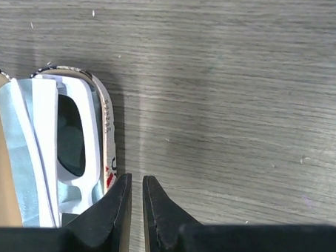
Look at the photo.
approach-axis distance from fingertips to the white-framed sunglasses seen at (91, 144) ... 1.5 centimetres.
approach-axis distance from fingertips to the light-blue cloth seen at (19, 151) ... 1.5 centimetres.
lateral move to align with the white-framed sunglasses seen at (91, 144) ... 2.3 centimetres to the left.
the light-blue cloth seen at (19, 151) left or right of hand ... Left.
